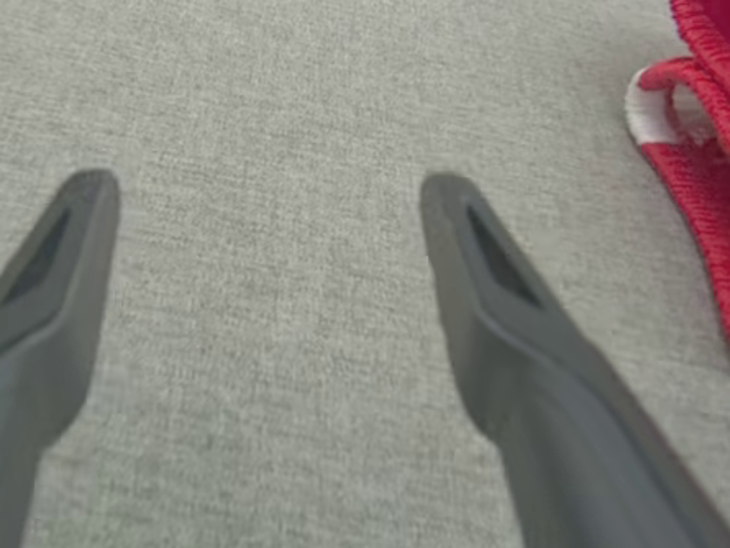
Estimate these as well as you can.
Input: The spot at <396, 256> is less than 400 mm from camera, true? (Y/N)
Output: Y.
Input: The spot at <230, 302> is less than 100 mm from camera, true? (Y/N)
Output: N.
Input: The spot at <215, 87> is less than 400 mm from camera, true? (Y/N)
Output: Y.
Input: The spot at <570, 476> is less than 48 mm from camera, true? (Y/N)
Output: N.
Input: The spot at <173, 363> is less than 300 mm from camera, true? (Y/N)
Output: Y.
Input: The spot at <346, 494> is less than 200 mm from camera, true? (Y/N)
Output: Y.
